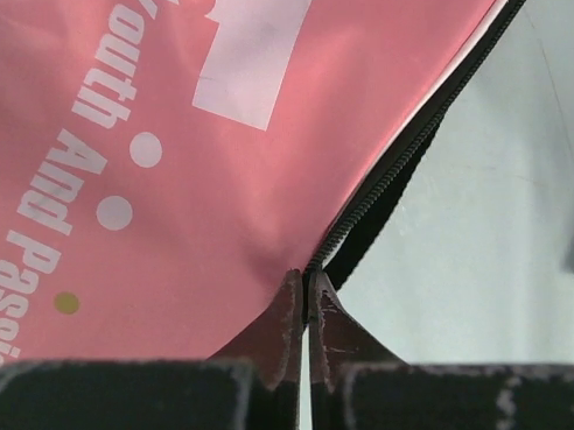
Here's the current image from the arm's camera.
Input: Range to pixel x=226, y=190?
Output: about 16.4 centimetres
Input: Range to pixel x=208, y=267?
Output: about 16.7 centimetres
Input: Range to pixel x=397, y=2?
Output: about 15.0 centimetres
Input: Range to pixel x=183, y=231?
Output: about 16.6 centimetres
